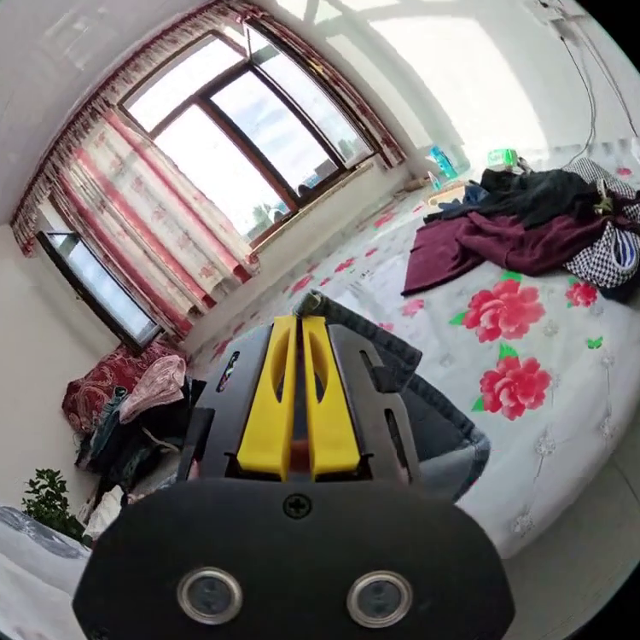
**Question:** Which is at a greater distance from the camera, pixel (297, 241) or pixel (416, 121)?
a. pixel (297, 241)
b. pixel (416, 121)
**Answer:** a

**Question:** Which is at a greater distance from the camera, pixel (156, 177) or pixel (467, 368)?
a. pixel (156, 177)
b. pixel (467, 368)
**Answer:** a

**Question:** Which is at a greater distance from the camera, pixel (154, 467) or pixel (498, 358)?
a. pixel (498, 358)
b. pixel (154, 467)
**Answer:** b

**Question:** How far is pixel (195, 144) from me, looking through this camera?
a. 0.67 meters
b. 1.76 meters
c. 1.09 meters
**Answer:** b

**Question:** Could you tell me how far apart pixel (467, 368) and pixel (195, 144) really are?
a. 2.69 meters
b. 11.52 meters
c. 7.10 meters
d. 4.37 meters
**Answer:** a

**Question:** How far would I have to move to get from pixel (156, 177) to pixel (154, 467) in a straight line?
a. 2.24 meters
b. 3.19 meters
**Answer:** a

